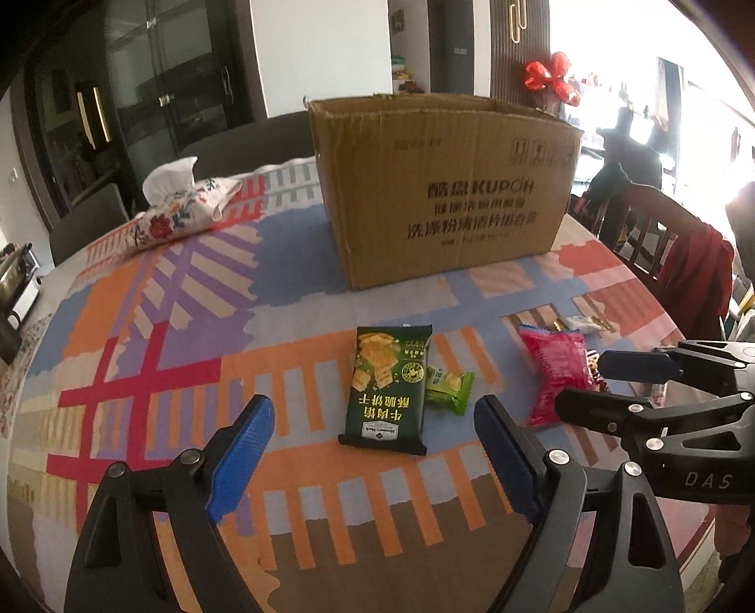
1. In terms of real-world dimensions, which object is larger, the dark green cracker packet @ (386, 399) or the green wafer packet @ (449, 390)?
the dark green cracker packet
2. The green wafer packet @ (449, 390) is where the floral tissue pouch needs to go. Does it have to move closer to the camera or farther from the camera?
closer
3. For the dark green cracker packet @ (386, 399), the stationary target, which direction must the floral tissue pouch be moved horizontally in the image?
right
